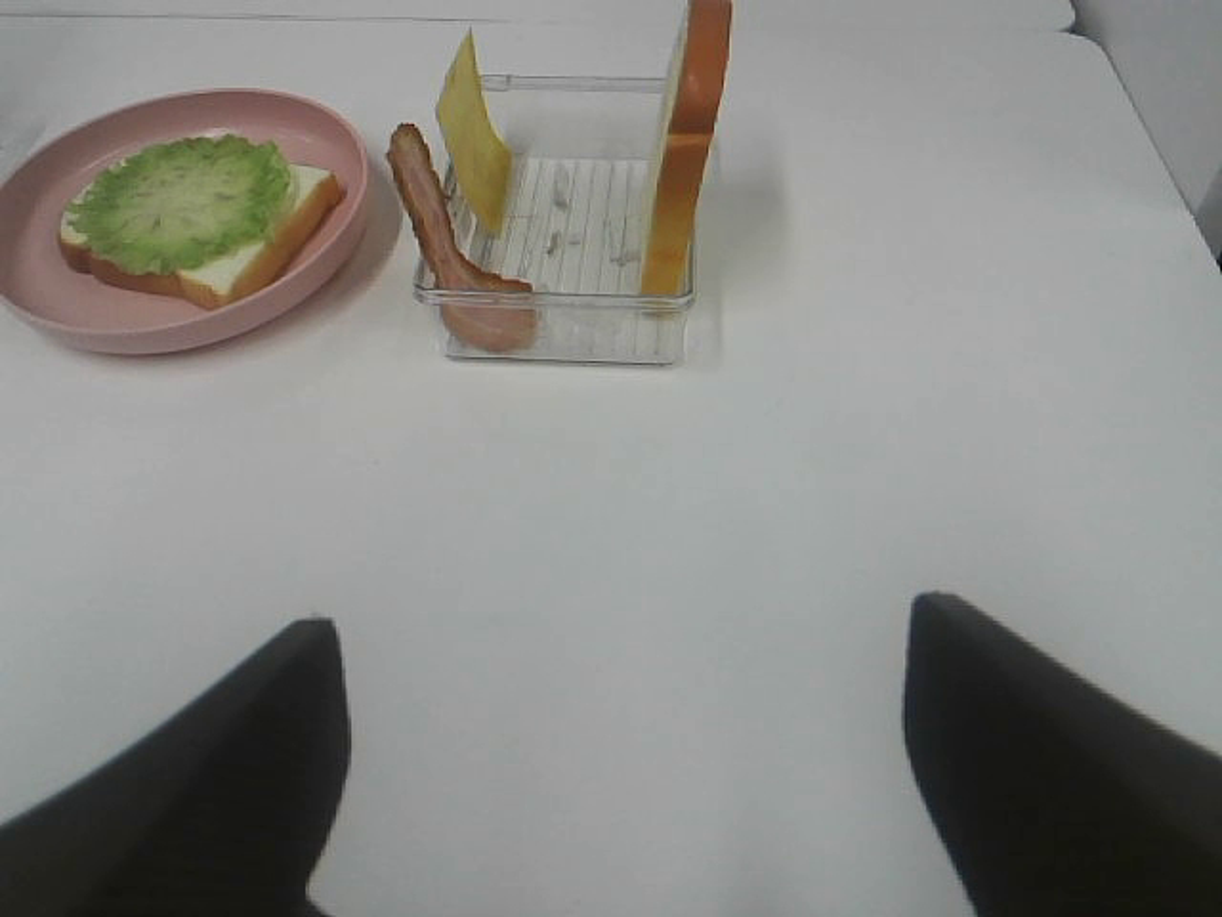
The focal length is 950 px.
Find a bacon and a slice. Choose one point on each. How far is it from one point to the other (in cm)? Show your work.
Bacon: at (503, 329), depth ~ 46.5 cm
Slice: at (701, 52), depth ~ 41.1 cm
Gap across the image ~ 14.6 cm
Depth gap = 46.5 - 41.1 = 5.4 cm
Total distance = sqrt(gap across the image**2 + depth gap**2) = sqrt(14.6**2 + 5.4**2) = 15.6 cm
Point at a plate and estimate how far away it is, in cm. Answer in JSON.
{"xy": [86, 314], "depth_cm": 49.9}
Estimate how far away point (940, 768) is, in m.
0.110
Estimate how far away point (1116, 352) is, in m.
0.475
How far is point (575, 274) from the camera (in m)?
0.520
